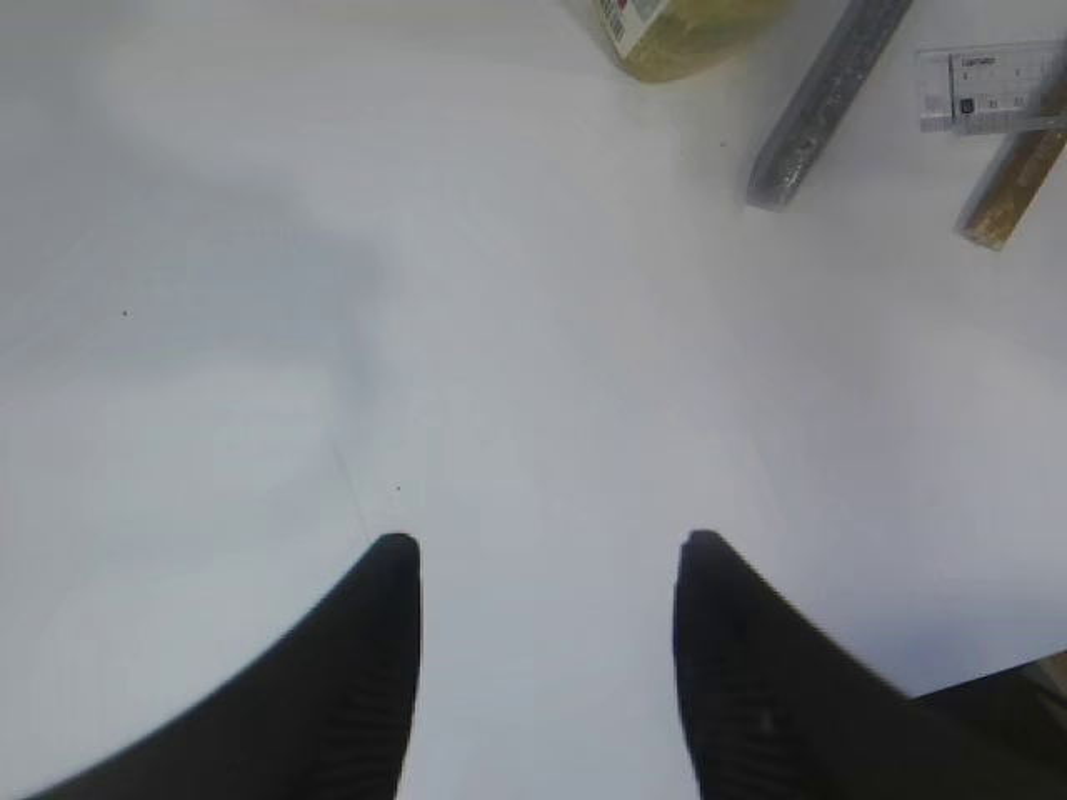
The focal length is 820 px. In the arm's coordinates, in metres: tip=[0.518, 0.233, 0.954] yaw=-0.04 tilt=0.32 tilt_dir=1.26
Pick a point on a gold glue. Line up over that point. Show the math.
Gold glue: at (1019, 182)
Where the gripper would land: (499, 427)
Error right in the image ≈ 0.193 m
Error up in the image ≈ 0.094 m
Image right, in the arm's axes = (cos(yaw), sin(yaw)) = (cos(-0.04), sin(-0.04)) = (0.999, -0.040)
Image up, in the arm's axes = (-sin(yaw), cos(yaw)) = (0.040, 0.999)
Move = error right × image right + error up × image up = 0.193 × (0.999, -0.040) + 0.094 × (0.040, 0.999) = (0.197, 0.086) m
Target = tip + move = (0.518, 0.233) + (0.197, 0.086) = (0.715, 0.319) m
Distance to move = √(0.197² + 0.086²) = 0.215 m
Already lined up (within 0.02 m)? 0.215 ≥ 0.02, so no
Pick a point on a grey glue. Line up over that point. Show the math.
Grey glue: at (834, 100)
Where the gripper would land: (499, 427)
Error right in the image ≈ 0.120 m
Error up in the image ≈ 0.121 m
Image right, in the arm's axes = (cos(yaw), sin(yaw)) = (cos(-0.04), sin(-0.04)) = (0.999, -0.040)
Image up, in the arm's axes = (-sin(yaw), cos(yaw)) = (0.040, 0.999)
Move = error right × image right + error up × image up = 0.120 × (0.999, -0.040) + 0.121 × (0.040, 0.999) = (0.125, 0.116) m
Target = tip + move = (0.518, 0.233) + (0.125, 0.116) = (0.643, 0.349) m
Distance to move = √(0.125² + 0.116²) = 0.171 m
Already lined up (within 0.02 m)? 0.171 ≥ 0.02, so no
